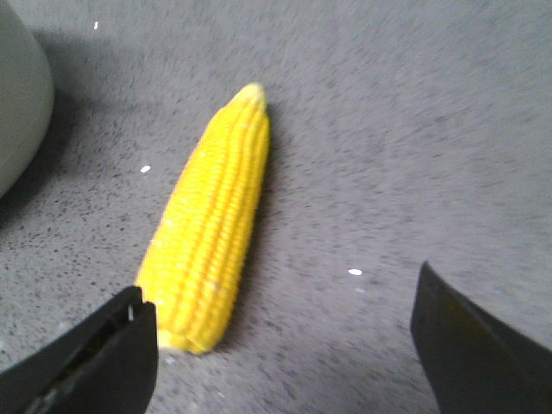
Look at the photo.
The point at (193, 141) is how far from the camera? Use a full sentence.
The distance from the camera to the point at (193, 141) is 12.4 in.
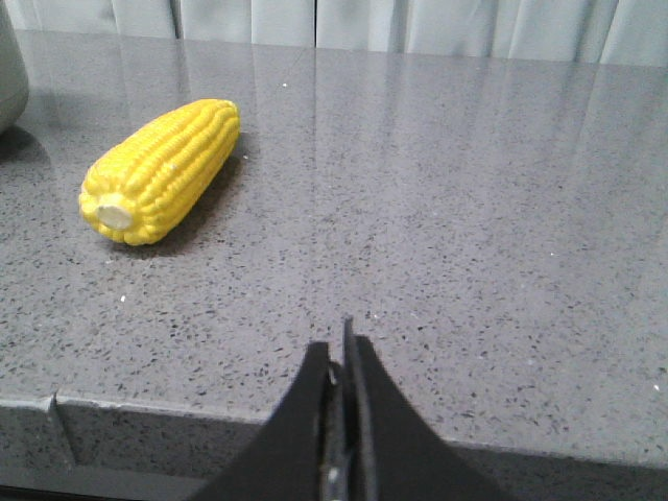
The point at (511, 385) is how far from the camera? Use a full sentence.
The distance from the camera to the point at (511, 385) is 7.9 in.
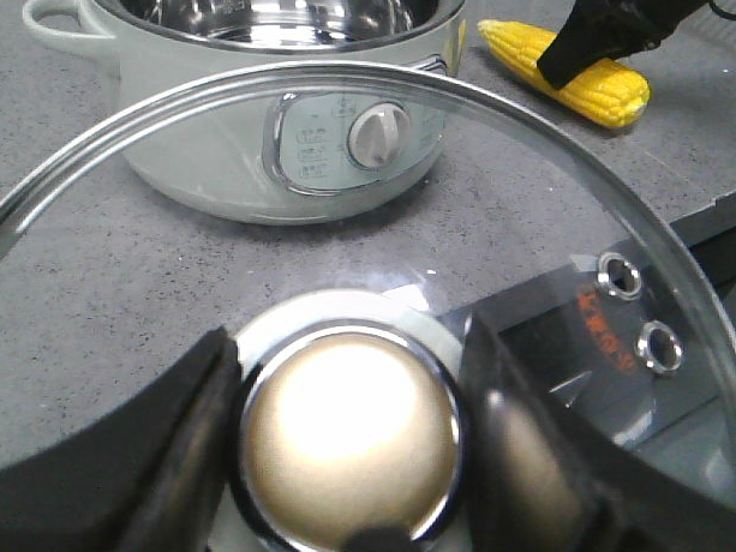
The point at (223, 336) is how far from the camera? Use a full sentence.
The distance from the camera to the point at (223, 336) is 4.4 in.
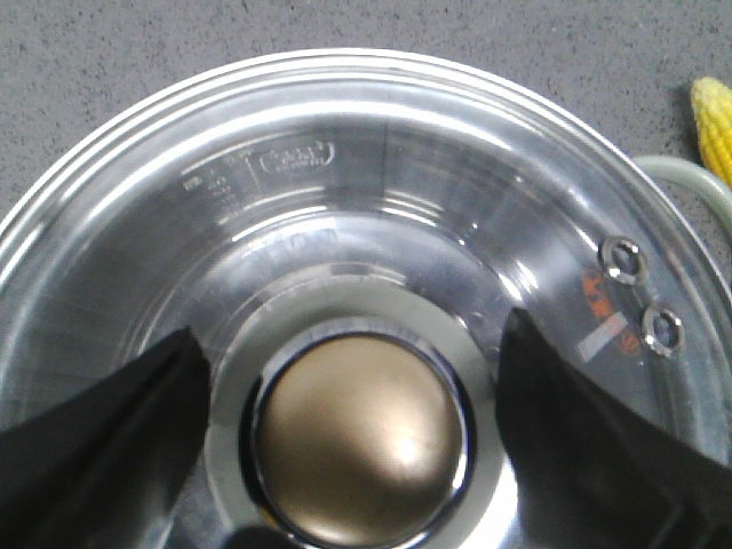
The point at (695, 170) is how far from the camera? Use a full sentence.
The distance from the camera to the point at (695, 170) is 8.0 in.
